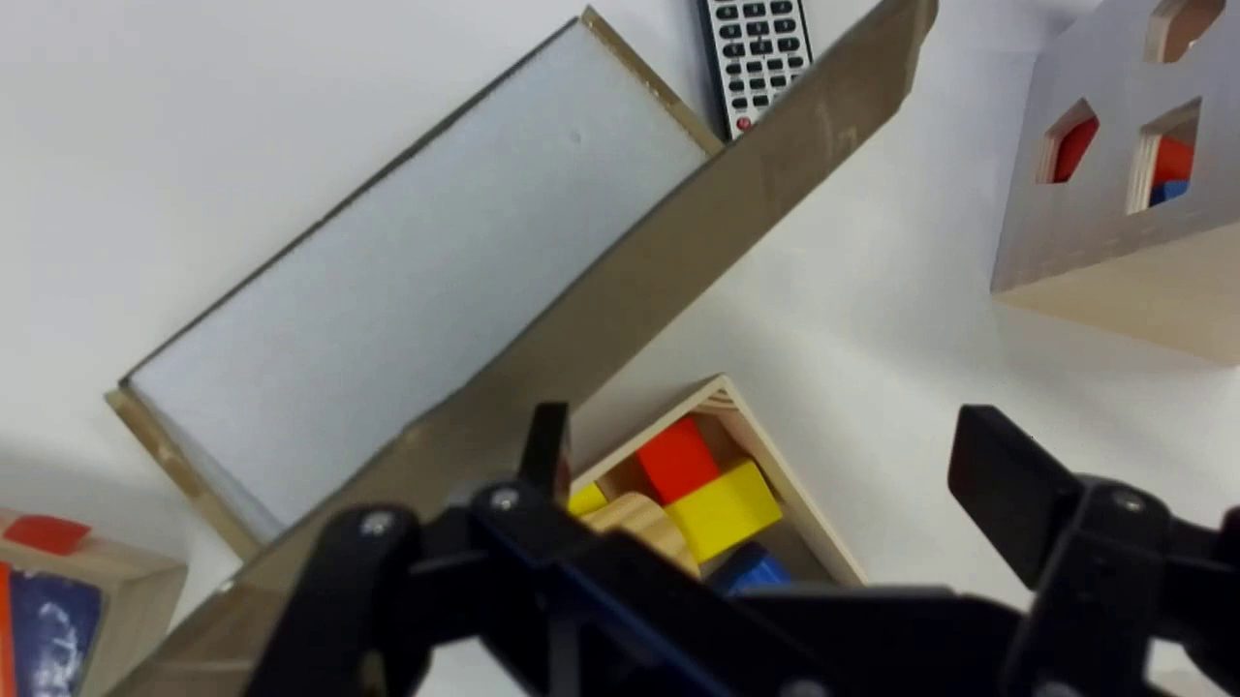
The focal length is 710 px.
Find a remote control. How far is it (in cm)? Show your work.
Pixel: (756, 30)
Opposite edges: (711, 70), (810, 53)
Apparent size = √((810 - 711)² + (70 - 53)²) = 100 px
Actual size ≈ 5.1 cm
Depth = focal length · actual size / apparent size = 710 · 5.1 / 100 = 36.2 cm
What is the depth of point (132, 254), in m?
0.33
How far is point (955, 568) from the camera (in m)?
0.35
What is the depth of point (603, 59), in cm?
31.2
